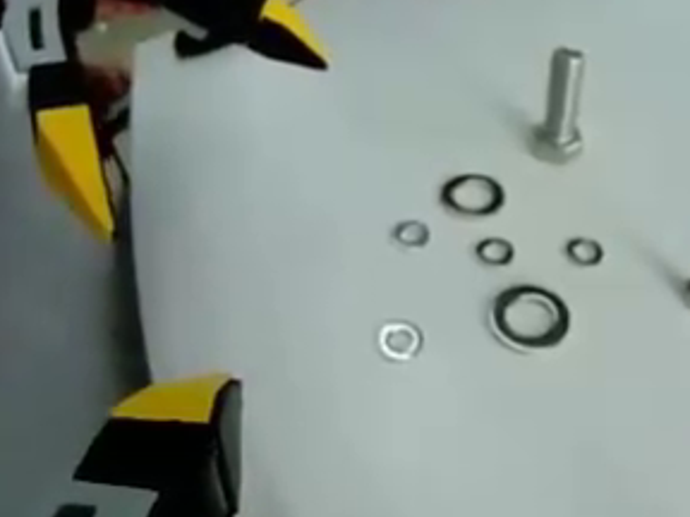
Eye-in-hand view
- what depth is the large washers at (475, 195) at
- About 269mm
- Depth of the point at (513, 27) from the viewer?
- About 415mm
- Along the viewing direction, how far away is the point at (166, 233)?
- About 281mm
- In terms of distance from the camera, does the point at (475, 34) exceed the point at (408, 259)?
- Yes
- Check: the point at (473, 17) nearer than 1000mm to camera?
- Yes
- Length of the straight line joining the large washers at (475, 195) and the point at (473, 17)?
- About 260mm
